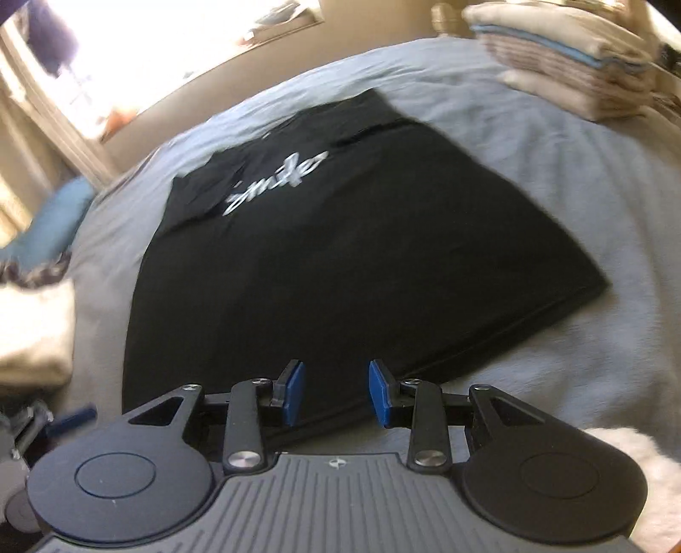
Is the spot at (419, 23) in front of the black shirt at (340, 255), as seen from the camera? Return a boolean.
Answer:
False
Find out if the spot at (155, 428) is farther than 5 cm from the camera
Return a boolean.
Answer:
True
